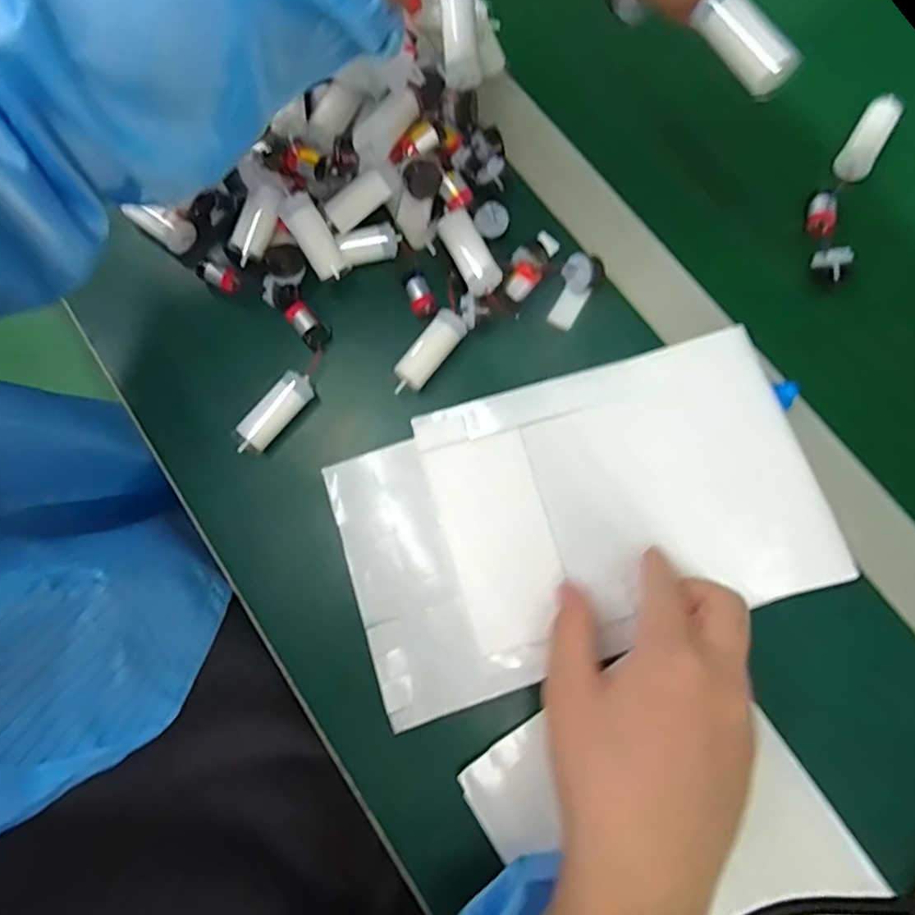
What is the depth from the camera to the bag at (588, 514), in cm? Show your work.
Opposite edges: (354, 592), (799, 443)
Real size parallel to the image plane ~ 26.6 cm
Size in the image = sqrt((799 - 354)**2 + (592 - 443)**2) = 469 px
Focal length ~ 610 px
Distance from the camera = focal length * real size / size in the image = 610 * 26.6 / 469 = 34.6 cm
